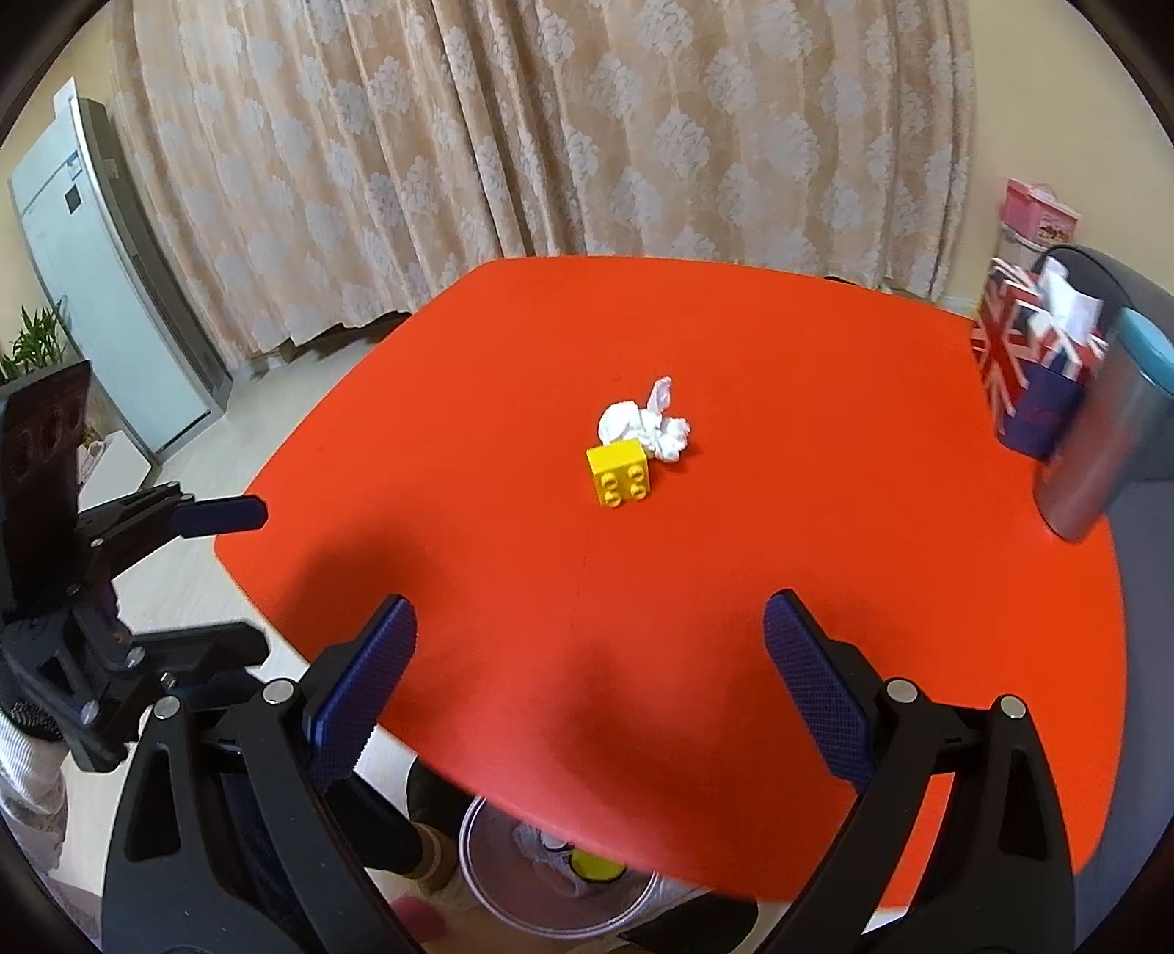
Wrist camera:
Width of the yellow block located at (617, 465) please.
(1) 15 mm
(2) 8 mm
(3) 31 mm
Answer:
3
